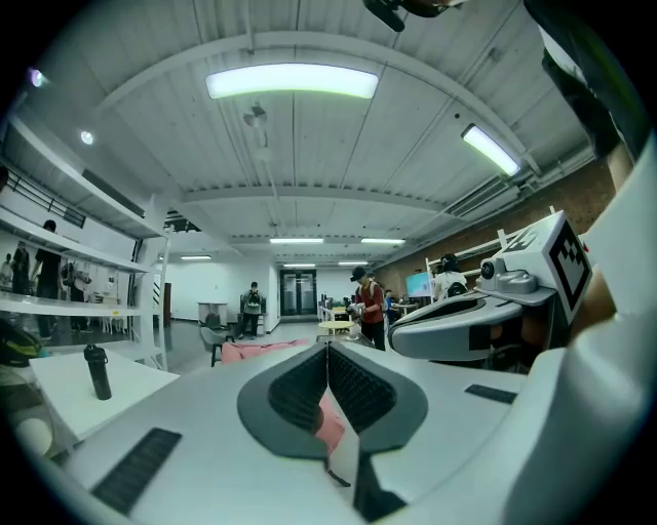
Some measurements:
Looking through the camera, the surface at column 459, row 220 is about 336.0 centimetres away.
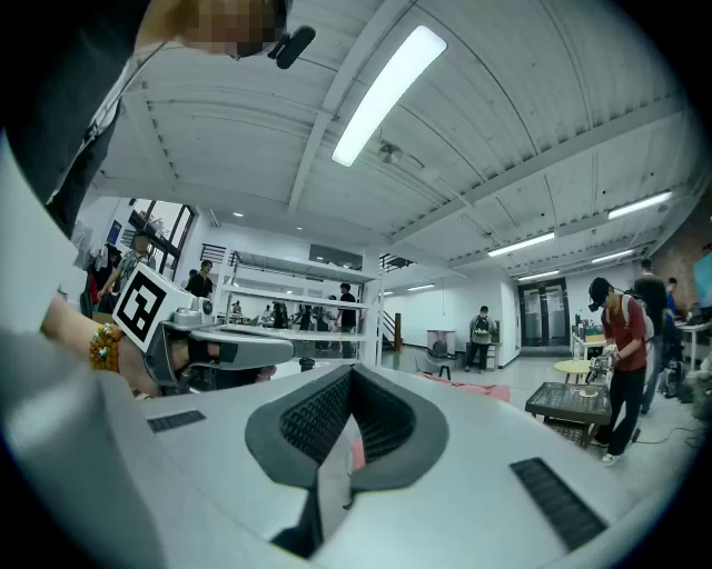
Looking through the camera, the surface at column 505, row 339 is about 369.8 centimetres away.
